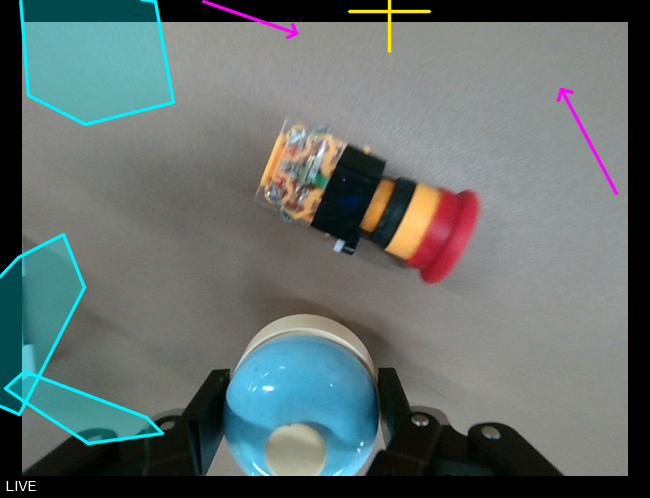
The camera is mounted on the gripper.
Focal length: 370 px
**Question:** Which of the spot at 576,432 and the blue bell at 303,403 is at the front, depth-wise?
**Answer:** The blue bell at 303,403 is nearer the lens.

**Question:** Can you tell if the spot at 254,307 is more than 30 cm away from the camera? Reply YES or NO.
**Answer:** NO

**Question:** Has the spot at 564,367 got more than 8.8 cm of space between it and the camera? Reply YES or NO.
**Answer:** YES

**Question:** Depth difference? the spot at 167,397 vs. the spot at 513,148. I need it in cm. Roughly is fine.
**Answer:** My estimate is 3 cm.

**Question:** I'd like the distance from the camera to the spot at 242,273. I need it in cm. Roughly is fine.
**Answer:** 17 cm.

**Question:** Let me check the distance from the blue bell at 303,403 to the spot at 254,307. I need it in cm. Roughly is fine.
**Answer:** Close to 6 cm.

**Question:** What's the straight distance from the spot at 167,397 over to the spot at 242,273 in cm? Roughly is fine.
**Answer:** 8 cm or so.

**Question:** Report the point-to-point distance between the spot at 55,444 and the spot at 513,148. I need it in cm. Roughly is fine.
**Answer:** Around 27 cm, point to point.

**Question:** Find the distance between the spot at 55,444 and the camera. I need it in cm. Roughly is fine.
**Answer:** About 19 cm from the camera.

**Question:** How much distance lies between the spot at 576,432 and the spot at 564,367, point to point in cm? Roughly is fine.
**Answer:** Close to 3 cm.

